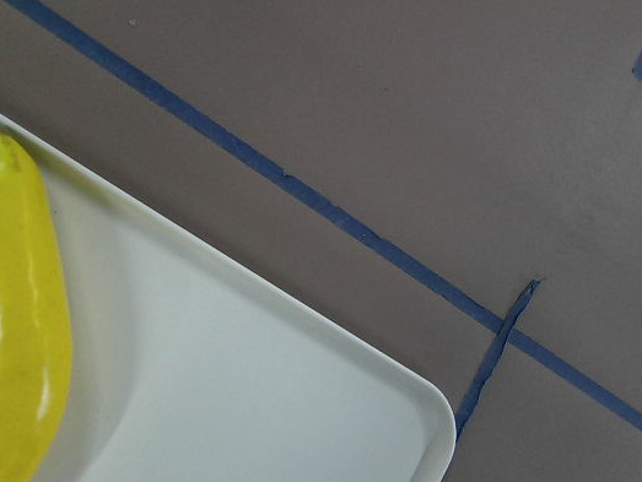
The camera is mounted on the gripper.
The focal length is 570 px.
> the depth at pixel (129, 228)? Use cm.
29.5
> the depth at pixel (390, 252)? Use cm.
33.2
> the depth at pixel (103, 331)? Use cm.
28.9
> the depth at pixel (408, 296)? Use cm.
33.3
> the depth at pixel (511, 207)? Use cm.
35.5
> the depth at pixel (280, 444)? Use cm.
30.5
